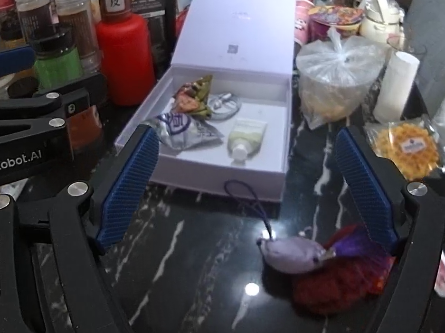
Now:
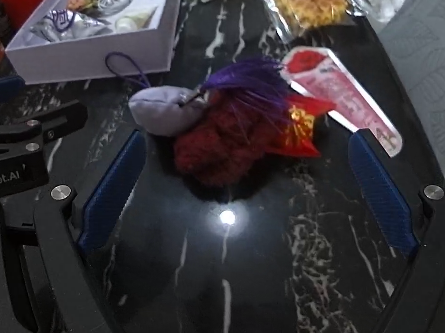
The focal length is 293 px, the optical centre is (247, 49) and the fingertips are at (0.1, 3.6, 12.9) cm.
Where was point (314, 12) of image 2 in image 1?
[413, 168]
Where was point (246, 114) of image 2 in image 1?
[363, 272]
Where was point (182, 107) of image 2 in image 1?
[316, 263]
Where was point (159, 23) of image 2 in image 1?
[283, 164]
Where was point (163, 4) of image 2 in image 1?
[282, 138]
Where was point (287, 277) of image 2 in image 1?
out of view
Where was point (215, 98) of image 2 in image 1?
[340, 257]
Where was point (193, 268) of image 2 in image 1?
out of view
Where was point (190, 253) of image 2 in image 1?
out of view
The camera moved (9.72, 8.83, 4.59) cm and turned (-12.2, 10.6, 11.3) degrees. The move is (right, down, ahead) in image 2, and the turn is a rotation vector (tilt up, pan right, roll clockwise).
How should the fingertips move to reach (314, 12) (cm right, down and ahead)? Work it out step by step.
Same point in image 1: (413, 168)
Lens distortion: too large to triangulate
Depth by eye ≈ 33.5 cm
Right of the camera ≈ 7.9 cm
Down from the camera ≈ -4.4 cm
From the fingertips = (right, down, depth) - fingertips = (7.9, -4.4, 33.5) - (0.1, 3.6, 12.9) = (7.8, -8.0, 20.6) cm
Between the fingers? no
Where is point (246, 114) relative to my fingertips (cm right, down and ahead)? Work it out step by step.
Same point in image 1: (363, 272)
Lens distortion: too large to triangulate
Depth by eye ≈ 20.0 cm
Right of the camera = (x - centre x) · depth / focal length = (246 - 247) · 20.0 / 293 = -0.1 cm
Down from the camera = (y - centre y) · depth / focal length = (114 - 49) · 20.0 / 293 = 4.4 cm
From the fingertips = (right, down, depth) - fingertips = (-0.1, 4.4, 20.0) - (0.1, 3.6, 12.9) = (-0.2, 0.8, 7.1) cm
Between the fingers? no
